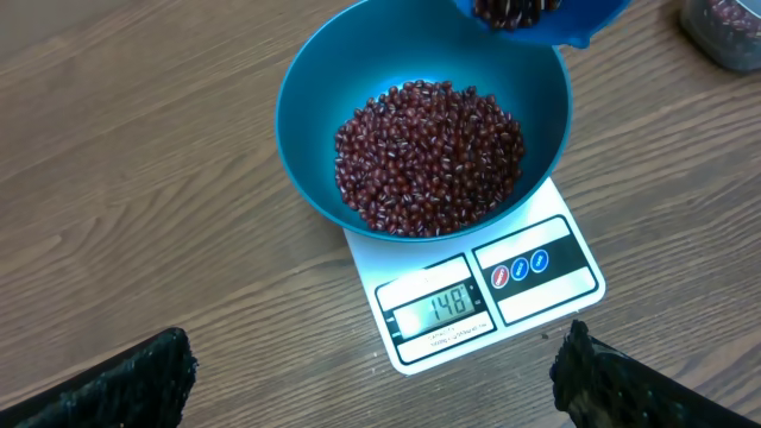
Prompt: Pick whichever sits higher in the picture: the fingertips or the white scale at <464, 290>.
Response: The white scale at <464, 290> is higher in the picture.

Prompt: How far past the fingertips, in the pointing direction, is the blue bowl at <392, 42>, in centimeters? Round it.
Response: Approx. 23 centimeters.

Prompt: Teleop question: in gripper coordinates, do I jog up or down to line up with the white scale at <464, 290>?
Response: Down.

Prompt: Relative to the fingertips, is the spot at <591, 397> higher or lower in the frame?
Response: In the frame, the spot at <591, 397> appears lower than the fingertips.

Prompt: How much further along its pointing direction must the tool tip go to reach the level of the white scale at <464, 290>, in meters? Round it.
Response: Approx. 0.14 meters.

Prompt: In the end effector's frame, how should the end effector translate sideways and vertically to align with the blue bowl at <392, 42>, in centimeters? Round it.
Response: Right 1 centimeter, up 6 centimeters.

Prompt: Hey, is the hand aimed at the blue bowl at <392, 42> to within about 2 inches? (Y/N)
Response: N.

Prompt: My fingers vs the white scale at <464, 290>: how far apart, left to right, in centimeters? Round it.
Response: Right 6 centimeters.

